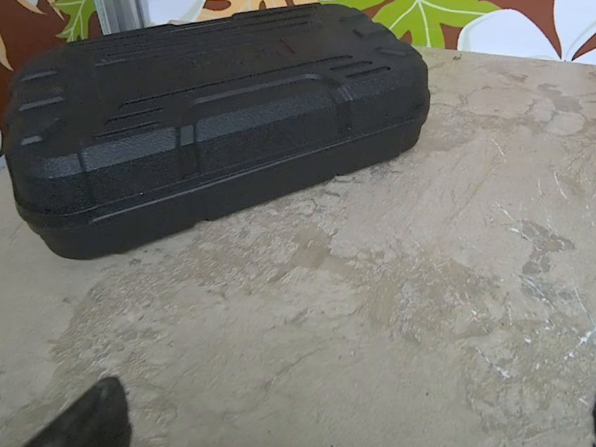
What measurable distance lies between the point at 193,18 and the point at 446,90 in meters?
0.29

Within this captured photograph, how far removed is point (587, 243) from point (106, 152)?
0.27 meters

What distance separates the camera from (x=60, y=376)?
23.9 centimetres

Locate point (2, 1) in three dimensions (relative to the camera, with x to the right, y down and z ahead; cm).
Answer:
(-22.9, -16.6, 38.5)

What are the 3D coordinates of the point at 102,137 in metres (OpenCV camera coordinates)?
(-0.093, -0.041, 0.243)

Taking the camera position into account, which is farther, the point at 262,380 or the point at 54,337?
the point at 54,337

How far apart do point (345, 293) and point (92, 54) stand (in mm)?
207

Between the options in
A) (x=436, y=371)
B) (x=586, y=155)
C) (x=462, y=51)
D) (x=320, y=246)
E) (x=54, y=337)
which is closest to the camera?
(x=436, y=371)

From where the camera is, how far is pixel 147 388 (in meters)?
0.23

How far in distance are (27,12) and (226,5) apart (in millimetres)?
181

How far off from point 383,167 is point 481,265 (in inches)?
3.78

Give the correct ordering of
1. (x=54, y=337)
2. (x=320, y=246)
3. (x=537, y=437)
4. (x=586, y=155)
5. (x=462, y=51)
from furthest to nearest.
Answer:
(x=462, y=51), (x=586, y=155), (x=320, y=246), (x=54, y=337), (x=537, y=437)

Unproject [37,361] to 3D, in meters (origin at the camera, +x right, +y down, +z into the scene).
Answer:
(-0.114, 0.054, 0.244)

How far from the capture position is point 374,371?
0.23 metres

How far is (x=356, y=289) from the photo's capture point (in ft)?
0.85

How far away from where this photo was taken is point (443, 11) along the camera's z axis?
0.45m

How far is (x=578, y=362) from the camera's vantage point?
225mm

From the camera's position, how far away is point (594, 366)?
22.3 centimetres

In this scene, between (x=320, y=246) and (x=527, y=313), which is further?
(x=320, y=246)

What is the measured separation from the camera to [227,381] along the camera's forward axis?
232mm

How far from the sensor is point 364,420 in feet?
0.71

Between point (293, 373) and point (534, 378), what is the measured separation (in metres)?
0.11

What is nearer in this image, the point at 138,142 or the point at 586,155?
the point at 138,142
